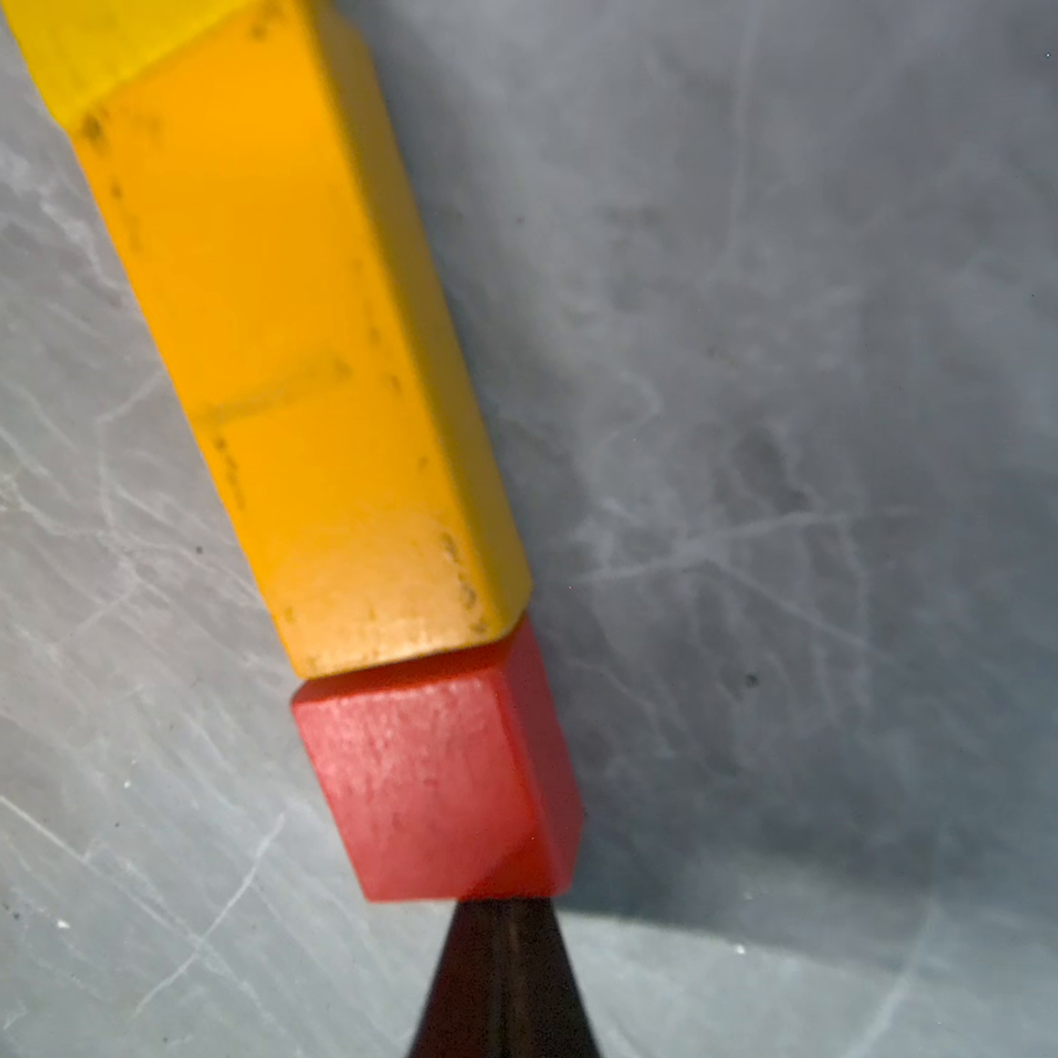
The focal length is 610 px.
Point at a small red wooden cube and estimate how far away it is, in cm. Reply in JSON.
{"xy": [436, 747], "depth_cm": 7.3}
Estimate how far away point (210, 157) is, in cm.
6.1
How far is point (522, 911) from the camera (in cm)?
7.9
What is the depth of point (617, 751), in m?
0.09
